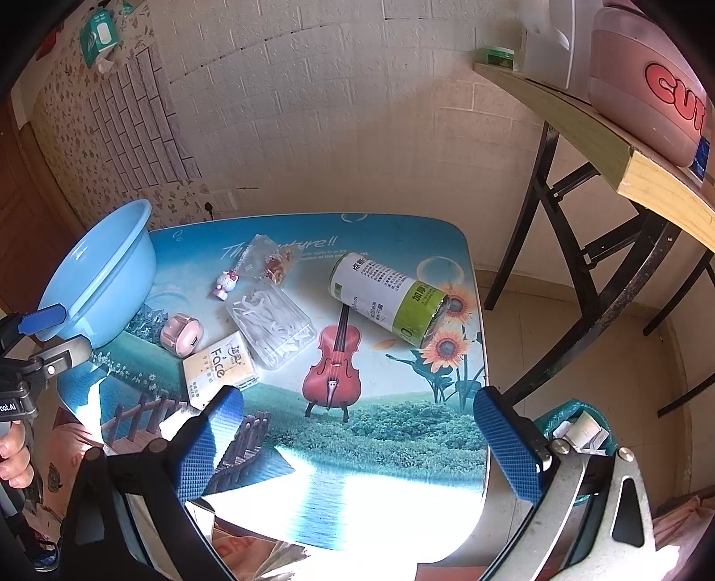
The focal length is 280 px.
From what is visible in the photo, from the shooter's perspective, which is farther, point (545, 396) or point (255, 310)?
point (545, 396)

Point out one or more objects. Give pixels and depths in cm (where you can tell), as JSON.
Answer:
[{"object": "pink case", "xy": [181, 334], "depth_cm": 22.0}, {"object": "clear snack bag", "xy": [268, 261]}, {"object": "picture-printed table", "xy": [384, 420], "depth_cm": 19.1}, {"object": "green-white canister", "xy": [389, 304], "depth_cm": 20.5}, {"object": "light blue basin", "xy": [111, 263]}, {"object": "teal bag", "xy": [576, 429], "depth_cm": 40.9}]

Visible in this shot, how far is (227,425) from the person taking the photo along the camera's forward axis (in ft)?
0.293

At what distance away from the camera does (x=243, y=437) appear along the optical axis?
188mm

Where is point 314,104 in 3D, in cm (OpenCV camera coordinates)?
(-11.4, -52.7, 56.1)

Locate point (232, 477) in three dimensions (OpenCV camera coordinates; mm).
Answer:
(-98, 133, 166)

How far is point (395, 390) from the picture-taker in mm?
205

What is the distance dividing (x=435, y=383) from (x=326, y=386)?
0.086 m

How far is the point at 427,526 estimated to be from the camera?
13.8 centimetres

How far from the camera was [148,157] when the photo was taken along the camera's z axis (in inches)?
29.59

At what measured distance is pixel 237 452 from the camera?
0.179 meters

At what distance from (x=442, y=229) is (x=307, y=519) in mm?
330

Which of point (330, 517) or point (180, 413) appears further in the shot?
point (180, 413)

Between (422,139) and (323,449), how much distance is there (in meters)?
0.693

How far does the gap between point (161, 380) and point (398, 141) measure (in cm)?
70.6

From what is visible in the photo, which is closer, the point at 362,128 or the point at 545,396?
the point at 362,128

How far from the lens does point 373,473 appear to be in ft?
0.546

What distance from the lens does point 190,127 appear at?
640 millimetres
